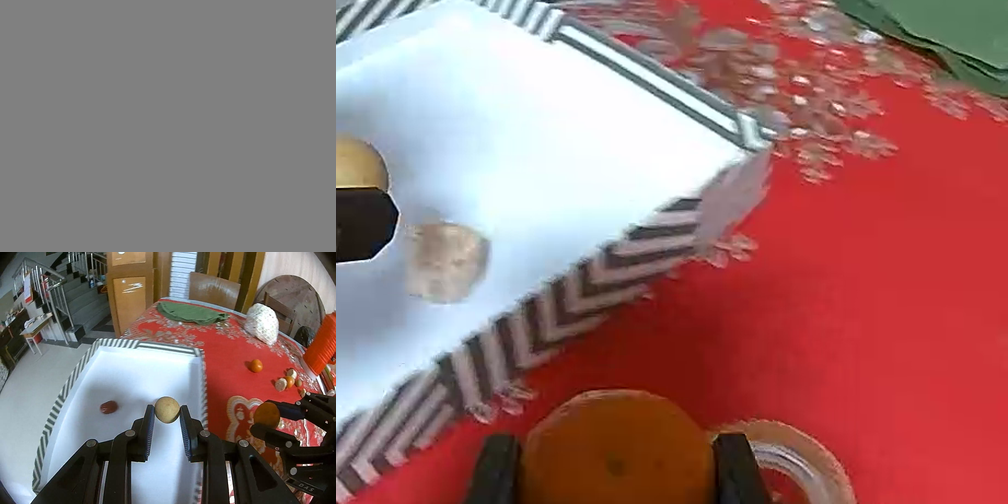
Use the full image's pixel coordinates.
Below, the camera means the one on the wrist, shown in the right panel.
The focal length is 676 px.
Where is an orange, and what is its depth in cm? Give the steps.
Pixel: (615, 474)
Endpoints: (519, 483), (712, 483)
Apparent size = 712 - 519 = 193 px
Real size ≈ 3.1 cm
Distance = focal length * real size / apparent size = 676 * 3.1 / 193 = 10.9 cm
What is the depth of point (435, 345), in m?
0.224
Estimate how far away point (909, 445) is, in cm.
20.1
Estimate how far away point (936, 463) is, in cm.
19.6
